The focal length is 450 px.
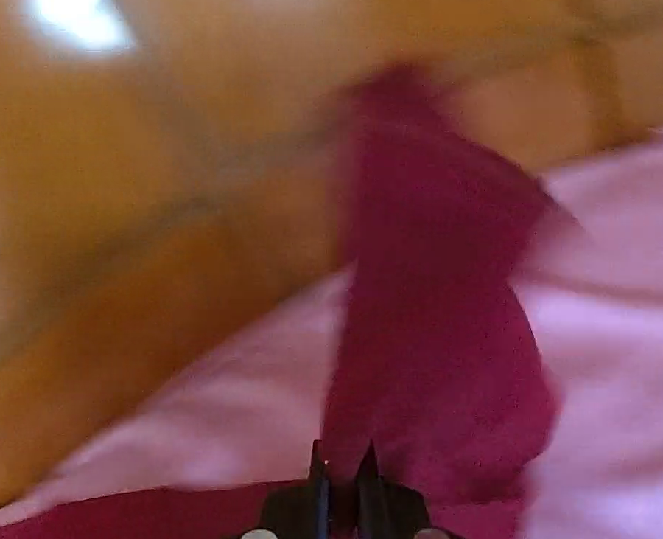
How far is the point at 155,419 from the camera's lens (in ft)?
1.213

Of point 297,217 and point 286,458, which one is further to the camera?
point 297,217

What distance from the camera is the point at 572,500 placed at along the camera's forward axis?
0.638 ft

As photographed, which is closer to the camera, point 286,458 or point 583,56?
point 286,458

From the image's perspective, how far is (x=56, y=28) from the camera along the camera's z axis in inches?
10.66

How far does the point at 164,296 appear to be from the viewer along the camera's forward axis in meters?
0.379

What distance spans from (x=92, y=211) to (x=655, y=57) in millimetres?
601

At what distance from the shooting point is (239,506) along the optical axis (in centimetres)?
23.8

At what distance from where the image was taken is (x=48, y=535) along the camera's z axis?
0.270 metres

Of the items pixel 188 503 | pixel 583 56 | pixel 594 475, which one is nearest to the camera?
pixel 594 475

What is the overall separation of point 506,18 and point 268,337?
364mm

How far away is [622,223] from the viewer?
1.075ft

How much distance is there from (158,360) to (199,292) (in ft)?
0.267

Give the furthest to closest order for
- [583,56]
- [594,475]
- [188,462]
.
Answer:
[583,56] > [188,462] > [594,475]

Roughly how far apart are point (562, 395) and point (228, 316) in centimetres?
28.3

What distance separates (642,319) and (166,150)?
36.7 cm

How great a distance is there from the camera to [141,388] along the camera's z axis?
0.407m

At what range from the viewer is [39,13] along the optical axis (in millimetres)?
261

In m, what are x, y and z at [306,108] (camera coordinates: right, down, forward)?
(-0.019, -0.129, 0.349)

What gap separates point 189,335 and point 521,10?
431 mm

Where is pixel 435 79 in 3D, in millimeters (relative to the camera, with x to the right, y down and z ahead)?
(87, -165, 359)

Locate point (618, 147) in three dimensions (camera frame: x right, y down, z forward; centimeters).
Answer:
(31.4, -14.8, 42.2)

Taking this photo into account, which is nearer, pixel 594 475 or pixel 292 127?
pixel 594 475
